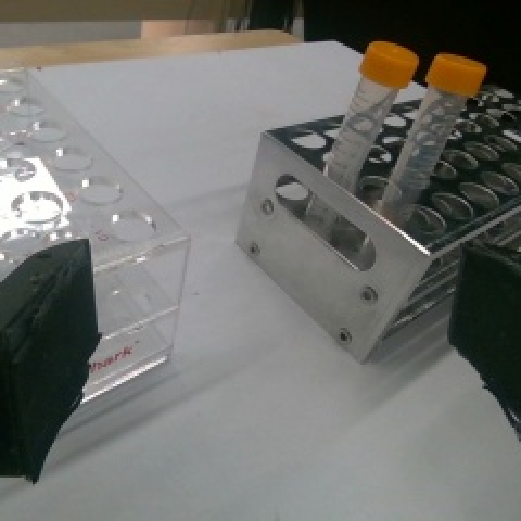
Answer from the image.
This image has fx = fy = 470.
Jaw opening for the orange cap @ (389, 61)?
=> 1.9cm.
At what distance from the camera does the orange cap @ (389, 61) appear?
A: 28.1cm
B: 18.1cm
C: 11.7cm
D: 43.6cm
=> B
